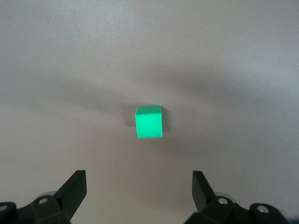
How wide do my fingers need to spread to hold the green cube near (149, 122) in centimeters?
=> 3.3 cm
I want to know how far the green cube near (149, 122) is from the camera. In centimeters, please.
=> 22.6 cm
